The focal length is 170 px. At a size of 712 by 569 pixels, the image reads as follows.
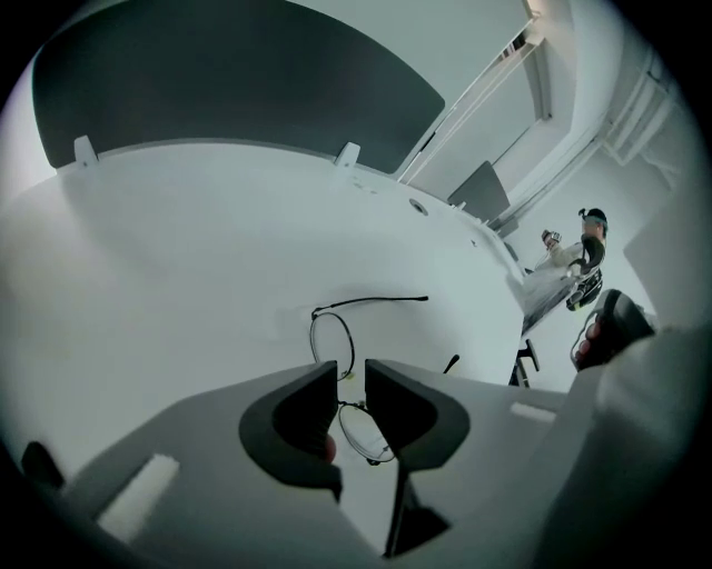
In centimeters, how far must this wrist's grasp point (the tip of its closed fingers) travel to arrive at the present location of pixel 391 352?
6.7

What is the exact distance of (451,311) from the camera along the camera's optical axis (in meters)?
0.256

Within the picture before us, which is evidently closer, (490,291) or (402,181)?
(490,291)

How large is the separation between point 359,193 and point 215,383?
35.4 cm

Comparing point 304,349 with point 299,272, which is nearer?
point 304,349

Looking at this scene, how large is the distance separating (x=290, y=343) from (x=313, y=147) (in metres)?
0.369

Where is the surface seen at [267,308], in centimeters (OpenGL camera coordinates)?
(-7.6, -2.3, -13.3)

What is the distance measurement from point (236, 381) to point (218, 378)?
0.013 m

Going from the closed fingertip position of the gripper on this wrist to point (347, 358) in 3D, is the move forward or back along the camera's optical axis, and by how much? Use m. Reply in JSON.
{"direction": "forward", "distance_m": 0.034}

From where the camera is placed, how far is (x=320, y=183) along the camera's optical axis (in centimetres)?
26.9

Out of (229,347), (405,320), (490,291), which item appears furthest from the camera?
(490,291)

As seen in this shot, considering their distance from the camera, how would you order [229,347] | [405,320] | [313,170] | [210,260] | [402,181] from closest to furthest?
1. [229,347]
2. [210,260]
3. [405,320]
4. [313,170]
5. [402,181]

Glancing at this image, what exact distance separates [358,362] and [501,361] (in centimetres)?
33.9

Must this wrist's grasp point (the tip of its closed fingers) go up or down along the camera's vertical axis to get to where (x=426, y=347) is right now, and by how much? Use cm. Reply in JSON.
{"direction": "down", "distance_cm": 2.9}

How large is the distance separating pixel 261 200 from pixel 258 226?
49 mm

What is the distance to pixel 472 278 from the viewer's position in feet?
1.235

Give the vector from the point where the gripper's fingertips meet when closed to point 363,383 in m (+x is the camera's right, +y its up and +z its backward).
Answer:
(-0.002, -0.039, -0.027)

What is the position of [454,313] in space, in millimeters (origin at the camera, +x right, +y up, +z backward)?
(166, -54, -257)

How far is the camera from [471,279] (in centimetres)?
36.9

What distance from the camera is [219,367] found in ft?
0.309

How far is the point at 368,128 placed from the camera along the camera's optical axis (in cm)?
28.1

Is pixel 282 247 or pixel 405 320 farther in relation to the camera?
pixel 405 320

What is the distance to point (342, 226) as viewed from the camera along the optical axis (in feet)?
0.766

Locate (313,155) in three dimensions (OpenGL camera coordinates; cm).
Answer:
(-9.4, 27.9, -31.0)

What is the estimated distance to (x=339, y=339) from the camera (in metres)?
0.150

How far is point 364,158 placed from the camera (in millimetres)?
352

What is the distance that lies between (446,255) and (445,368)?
0.264 meters
